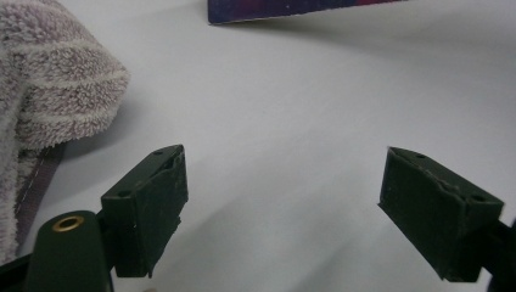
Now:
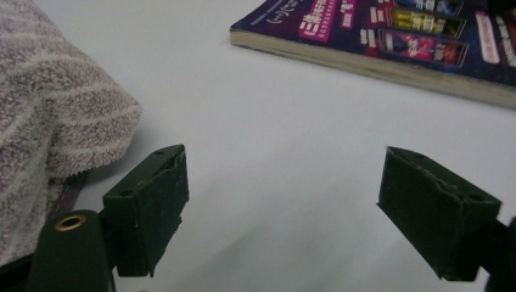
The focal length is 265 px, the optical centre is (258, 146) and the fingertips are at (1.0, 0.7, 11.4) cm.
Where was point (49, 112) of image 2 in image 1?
[18, 70]
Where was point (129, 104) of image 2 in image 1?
[115, 68]
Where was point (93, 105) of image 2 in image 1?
[72, 65]
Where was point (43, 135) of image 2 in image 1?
[10, 96]
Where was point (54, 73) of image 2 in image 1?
[23, 21]
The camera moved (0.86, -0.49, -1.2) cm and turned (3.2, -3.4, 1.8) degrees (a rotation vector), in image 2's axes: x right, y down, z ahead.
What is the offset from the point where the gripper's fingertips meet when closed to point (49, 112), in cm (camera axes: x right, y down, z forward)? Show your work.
Same point in image 1: (18, 70)
Lens distortion: small
Without the rotation = (18, 70) rotated by (-3.2, 3.4, -1.8) degrees = (46, 96)
Disparity in y = 96 - 112 = -16 px
Pixels from centre = 96 - 146 = -50 px
Depth = (focal length · move down - pixels from centre · move ahead) / disparity = (265 · (-0.49) - (-50) · (-1.2)) / (-16) = (-129.85 - 60) / (-16) = -189.85 / (-16) = 11.9 cm
Right of the camera = (x - centre x) · depth / focal length = (49 - 258) · 11.9 / 265 = -9.4 cm
Down from the camera = (y - centre y) · depth / focal length = (112 - 146) · 11.9 / 265 = -1.5 cm
Offset = (right, down, depth) - fingertips = (-9.4, -1.5, 11.9) - (1.0, 0.7, 11.4) = (-10.4, -2.2, 0.5) cm
Between the fingers? no
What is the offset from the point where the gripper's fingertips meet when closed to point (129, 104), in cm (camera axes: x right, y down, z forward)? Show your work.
Same point in image 1: (115, 68)
Lens distortion: small
Without the rotation = (115, 68) rotated by (-3.2, 3.4, -1.8) degrees = (134, 90)
Disparity in y = 90 - 104 = -14 px
Pixels from centre = 90 - 146 = -56 px
Depth = (focal length · move down - pixels from centre · move ahead) / disparity = (265 · (-0.49) - (-56) · (-1.2)) / (-14) = (-129.85 - 67.2) / (-14) = -197.05 / (-14) = 14.1 cm
Right of the camera = (x - centre x) · depth / focal length = (129 - 258) · 14.1 / 265 = -6.9 cm
Down from the camera = (y - centre y) · depth / focal length = (104 - 146) · 14.1 / 265 = -2.2 cm
Offset = (right, down, depth) - fingertips = (-6.9, -2.2, 14.1) - (1.0, 0.7, 11.4) = (-7.9, -2.9, 2.7) cm
Between the fingers? no
